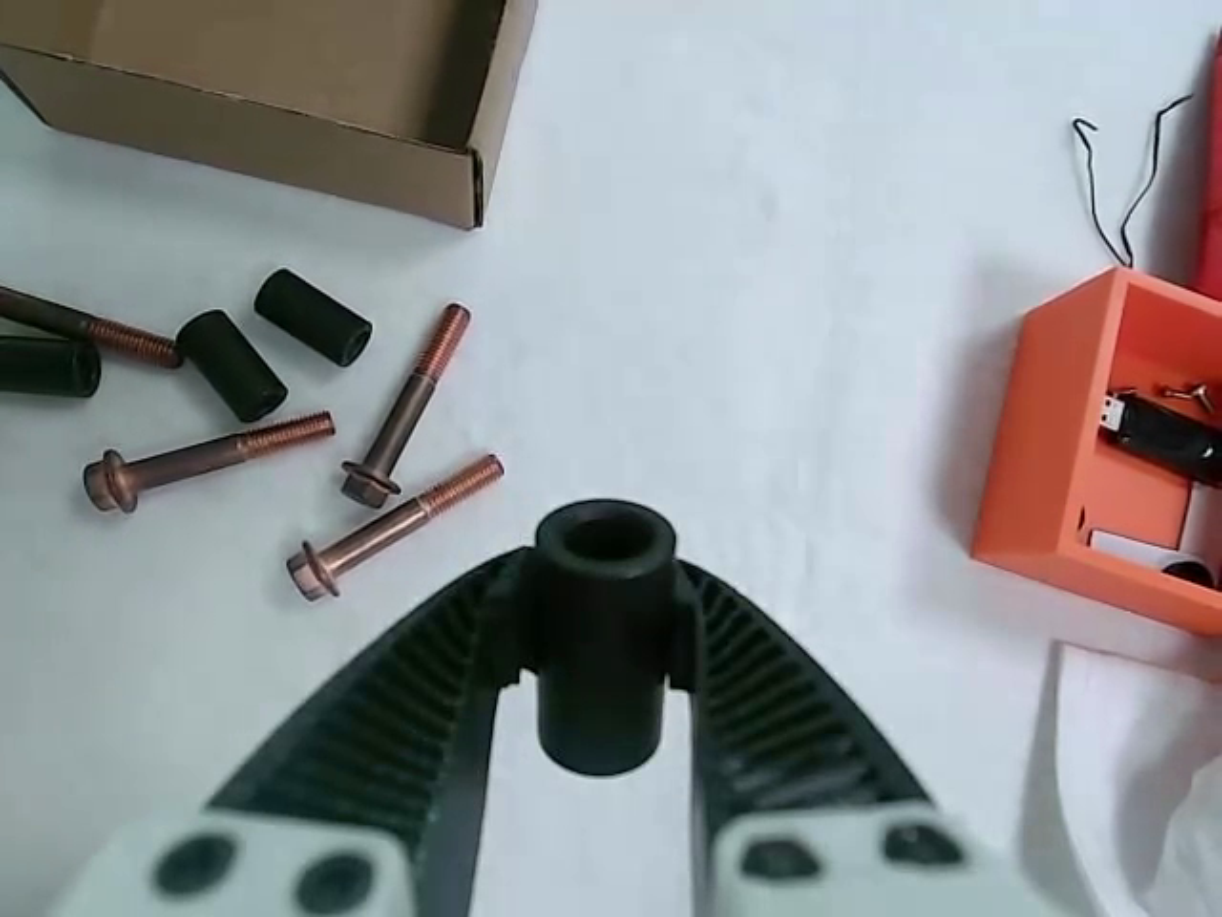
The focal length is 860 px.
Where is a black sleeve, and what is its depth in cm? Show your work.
Location: (604, 669)
Edges: (602, 499), (619, 775)
Span in the image = √((619 - 602)² + (775 - 499)²) = 277 px
Physical span ≈ 4.4 cm
Distance from the camera = focal length × physical span / span in the image = 860 × 4.4 / 277 = 13.7 cm
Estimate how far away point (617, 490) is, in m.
0.300
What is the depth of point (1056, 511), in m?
0.273
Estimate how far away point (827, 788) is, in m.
0.086
